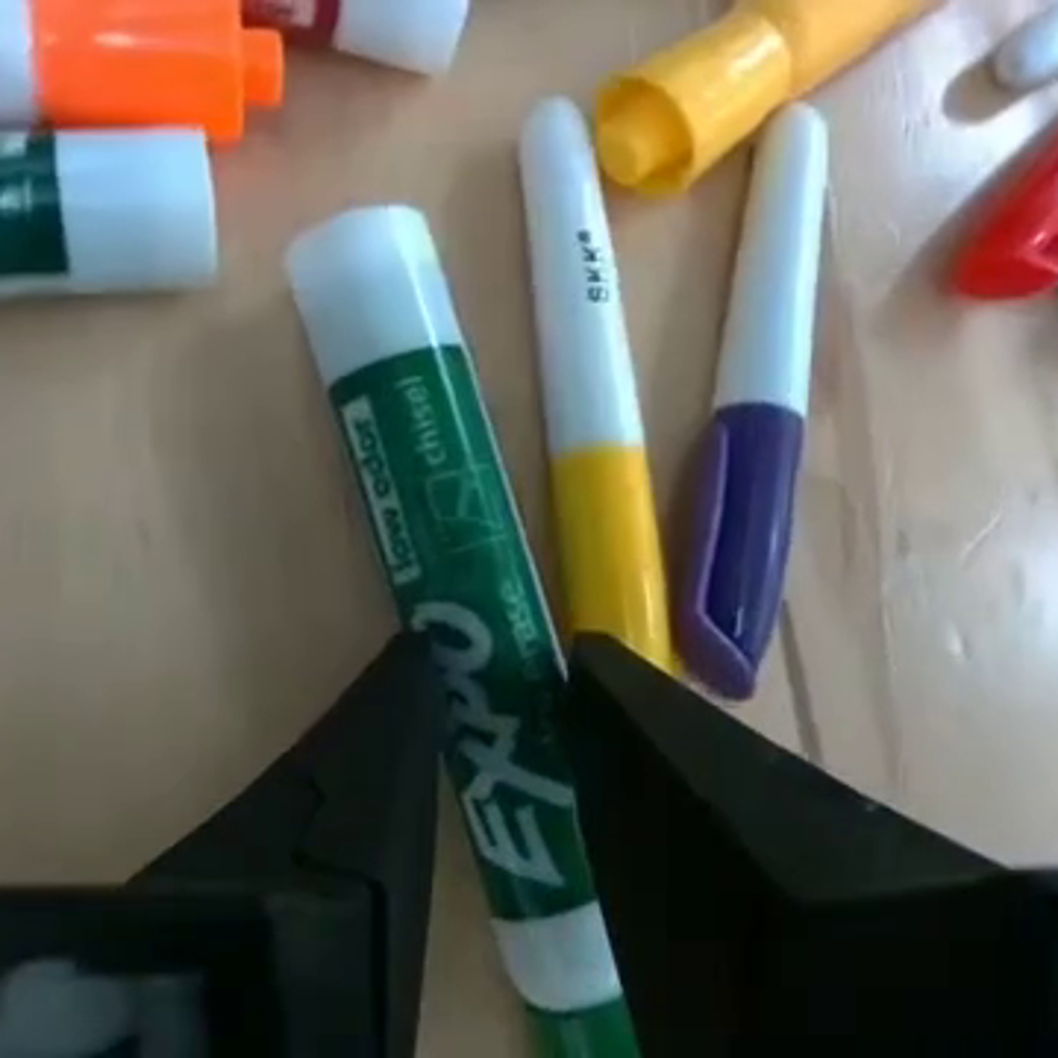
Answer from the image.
Side to side, the width of the yellow-and-white pen at pixel 592,442 is about 0.4 in.
The distance of the yellow-and-white pen at pixel 592,442 from the purple-capped pen at pixel 750,442 is about 0.8 in.
Tip to tip, the yellow-and-white pen at pixel 592,442 measures about 2.5 in.
